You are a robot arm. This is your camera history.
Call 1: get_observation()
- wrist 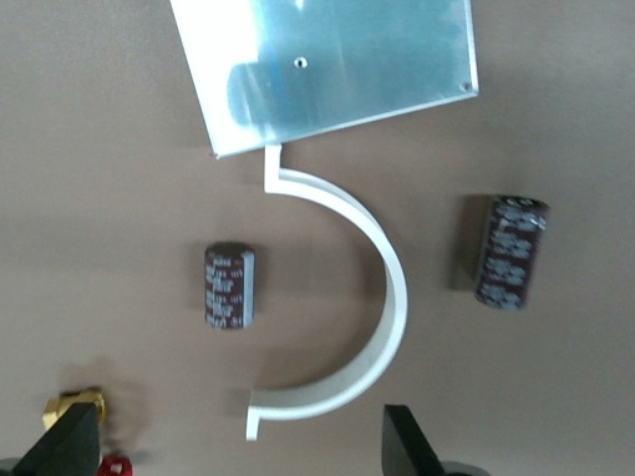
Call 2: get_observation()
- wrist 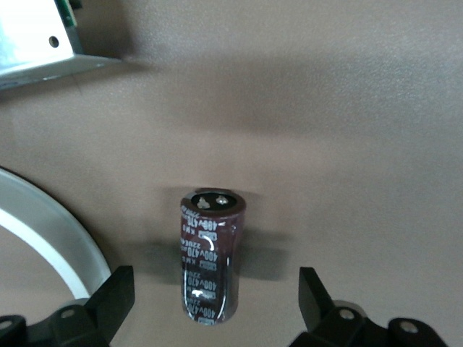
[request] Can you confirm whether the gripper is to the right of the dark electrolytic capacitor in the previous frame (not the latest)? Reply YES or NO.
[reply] NO
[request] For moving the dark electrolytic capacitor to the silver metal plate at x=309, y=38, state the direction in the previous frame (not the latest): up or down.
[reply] up
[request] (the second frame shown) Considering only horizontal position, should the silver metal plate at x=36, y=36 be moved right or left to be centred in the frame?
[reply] right
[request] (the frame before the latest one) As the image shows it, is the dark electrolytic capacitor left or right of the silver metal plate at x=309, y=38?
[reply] right
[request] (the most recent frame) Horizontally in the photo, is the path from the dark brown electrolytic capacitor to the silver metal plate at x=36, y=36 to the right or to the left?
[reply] left
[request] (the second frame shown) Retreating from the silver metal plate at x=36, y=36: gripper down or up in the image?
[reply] down
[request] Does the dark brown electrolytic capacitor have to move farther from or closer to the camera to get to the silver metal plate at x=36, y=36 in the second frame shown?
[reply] closer
